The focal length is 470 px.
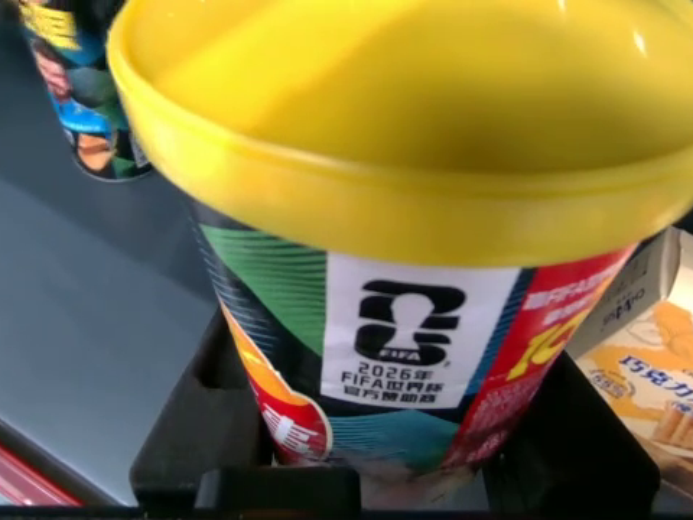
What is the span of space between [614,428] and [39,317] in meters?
0.298

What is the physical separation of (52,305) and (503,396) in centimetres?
29.0

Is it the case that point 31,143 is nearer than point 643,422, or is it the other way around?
point 643,422

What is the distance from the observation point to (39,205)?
0.323 metres

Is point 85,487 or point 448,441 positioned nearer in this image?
point 448,441

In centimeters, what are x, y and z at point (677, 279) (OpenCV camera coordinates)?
(12.0, 0.7, 17.4)

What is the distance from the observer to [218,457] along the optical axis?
0.071m

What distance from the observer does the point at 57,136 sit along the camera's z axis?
1.199 ft

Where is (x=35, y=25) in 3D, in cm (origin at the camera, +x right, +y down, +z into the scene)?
(-17.2, -13.0, 25.5)

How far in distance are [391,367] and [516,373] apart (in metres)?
0.017

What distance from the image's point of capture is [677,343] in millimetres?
184

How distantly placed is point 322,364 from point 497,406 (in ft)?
0.089

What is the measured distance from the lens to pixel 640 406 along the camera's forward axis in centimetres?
22.0

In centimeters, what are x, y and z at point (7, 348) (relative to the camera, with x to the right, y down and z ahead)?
(-19.4, 5.1, 26.3)

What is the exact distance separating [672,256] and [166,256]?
27.1 cm

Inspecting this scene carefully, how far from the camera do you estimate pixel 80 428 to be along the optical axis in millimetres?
246

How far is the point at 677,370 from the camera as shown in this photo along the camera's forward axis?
193 millimetres

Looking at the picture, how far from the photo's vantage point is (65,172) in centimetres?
34.4

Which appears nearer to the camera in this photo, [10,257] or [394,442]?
[394,442]

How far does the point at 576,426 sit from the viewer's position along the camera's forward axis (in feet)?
0.253

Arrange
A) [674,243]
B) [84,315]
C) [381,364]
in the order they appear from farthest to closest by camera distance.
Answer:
[84,315], [674,243], [381,364]

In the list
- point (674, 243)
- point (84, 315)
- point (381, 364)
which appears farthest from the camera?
point (84, 315)
